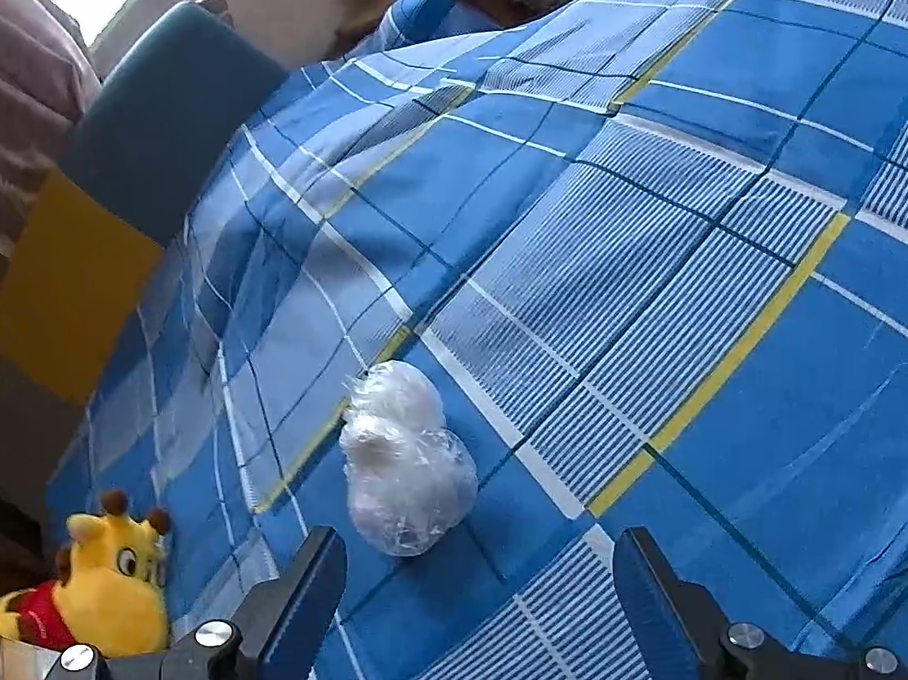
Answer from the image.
Q1. Quick check: width of the plastic bag located at column 409, row 475?
A1. 52 millimeters

Q2. Range to the plush?
A2. 287 millimeters

